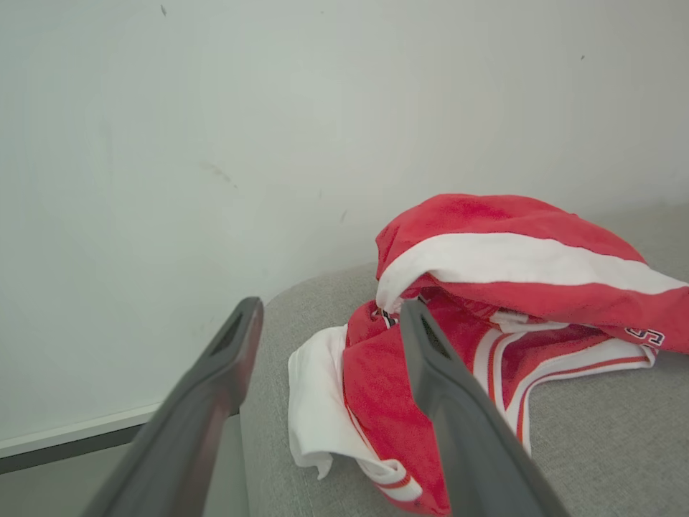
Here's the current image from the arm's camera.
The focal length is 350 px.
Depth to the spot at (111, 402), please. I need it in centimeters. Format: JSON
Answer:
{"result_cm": 52.2}
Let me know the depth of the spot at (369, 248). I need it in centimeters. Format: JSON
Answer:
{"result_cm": 54.6}
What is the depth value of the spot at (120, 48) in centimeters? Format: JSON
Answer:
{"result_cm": 34.4}
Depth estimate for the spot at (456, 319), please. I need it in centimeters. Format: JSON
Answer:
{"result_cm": 22.0}
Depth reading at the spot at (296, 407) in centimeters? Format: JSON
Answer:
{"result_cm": 18.4}
